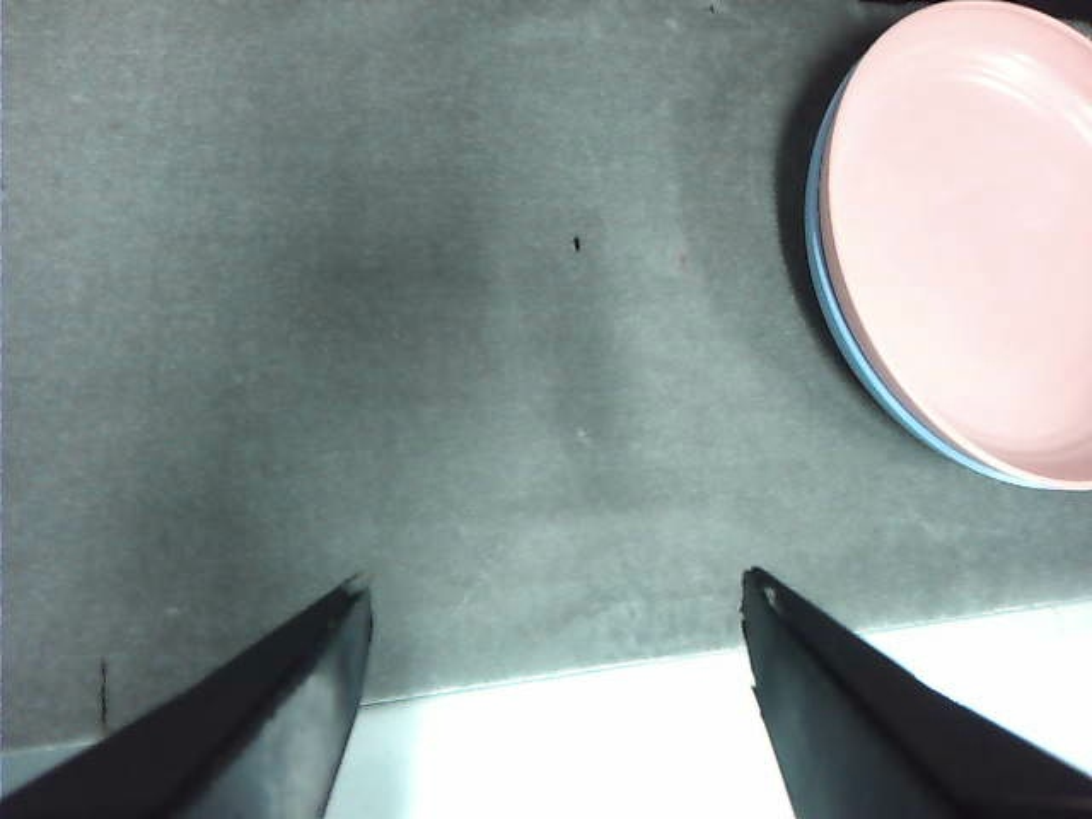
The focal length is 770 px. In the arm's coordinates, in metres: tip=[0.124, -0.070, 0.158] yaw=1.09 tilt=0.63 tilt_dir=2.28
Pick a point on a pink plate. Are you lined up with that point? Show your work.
Pink plate: pixel (973, 220)
Spot straight below the gripper: (451, 593)
Gap right in the picture ≈ 0.217 m
Gap up in the picture ≈ 0.152 m
Picture right, in the arm's axes = (cos(yaw), sin(yaw)) = (cos(1.09), sin(1.09)) = (0.462, 0.887)
Picture up, in the arm's axes = (-sin(yaw), cos(yaw)) = (-0.887, 0.462)
Move = gap right × picture right + gap up × picture up = 0.217 × (0.462, 0.887) + 0.152 × (-0.887, 0.462) = (-0.035, 0.263) m
Goal = tip + move = (0.124, -0.070) + (-0.035, 0.263) = (0.089, 0.193) m
Distance to move = √((-0.035)² + 0.263²) = 0.265 m
Lined up (within 0.02 m)? 0.265 ≥ 0.02, so no
